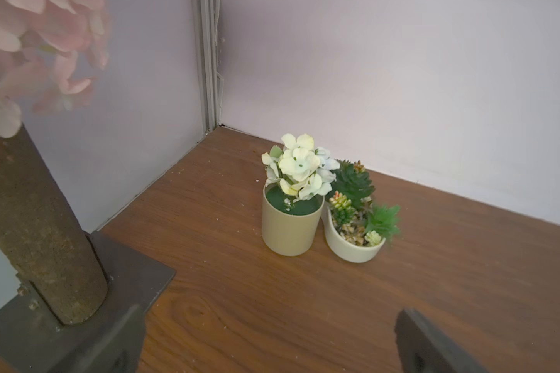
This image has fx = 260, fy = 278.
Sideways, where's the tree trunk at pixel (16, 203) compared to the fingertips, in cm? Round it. Left by 17 cm.
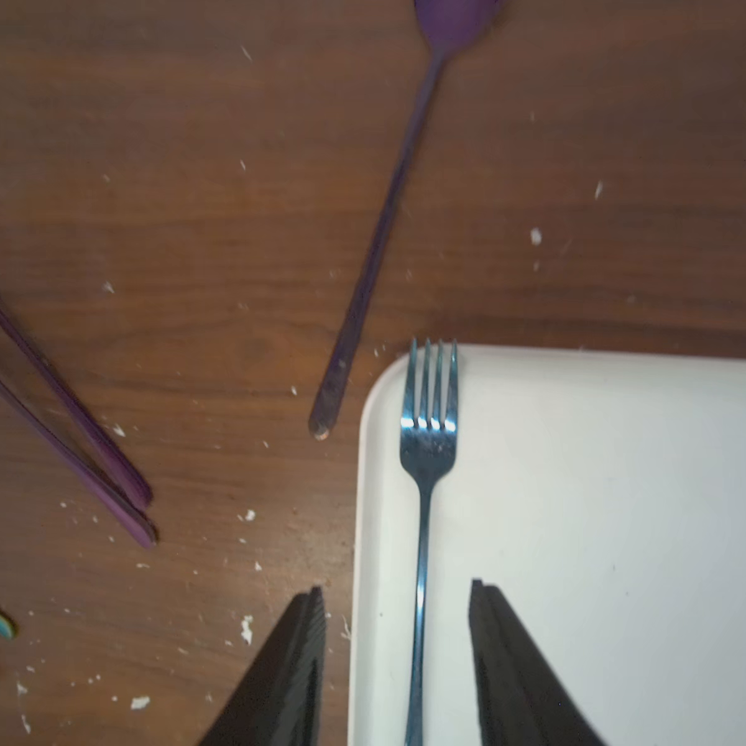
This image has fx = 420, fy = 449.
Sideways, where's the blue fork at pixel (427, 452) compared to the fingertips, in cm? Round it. Right by 2 cm.
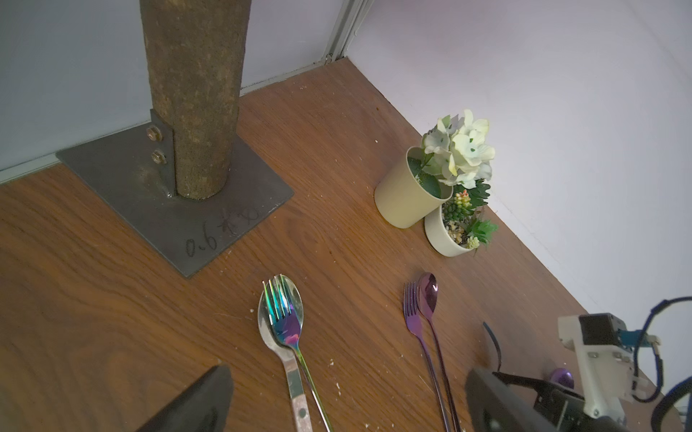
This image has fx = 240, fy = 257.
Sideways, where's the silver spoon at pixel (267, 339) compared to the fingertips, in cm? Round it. Left by 7 cm.
